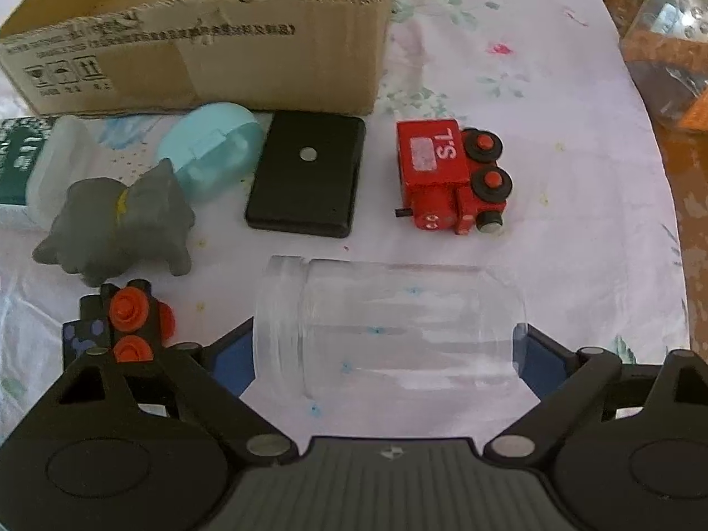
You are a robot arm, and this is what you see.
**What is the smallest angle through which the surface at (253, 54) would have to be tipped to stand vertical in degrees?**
1 deg

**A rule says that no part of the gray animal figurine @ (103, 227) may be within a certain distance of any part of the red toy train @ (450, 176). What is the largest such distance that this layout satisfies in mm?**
93 mm

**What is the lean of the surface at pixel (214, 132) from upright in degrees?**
89 deg

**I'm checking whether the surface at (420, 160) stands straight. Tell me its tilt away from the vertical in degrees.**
86 deg

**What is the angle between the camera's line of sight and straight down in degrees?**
20 deg

